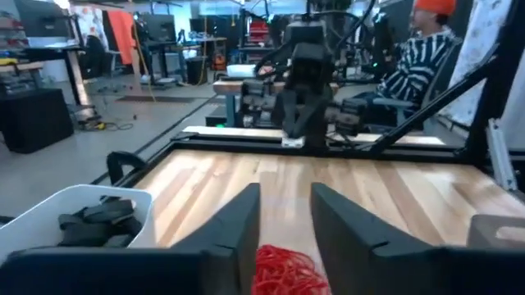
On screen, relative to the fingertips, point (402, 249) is lower.
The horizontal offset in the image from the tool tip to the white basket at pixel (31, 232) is 11.5 in left.
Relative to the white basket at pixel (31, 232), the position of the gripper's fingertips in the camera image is higher.
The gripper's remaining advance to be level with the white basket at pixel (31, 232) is 6.5 in.
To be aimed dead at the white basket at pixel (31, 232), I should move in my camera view down.
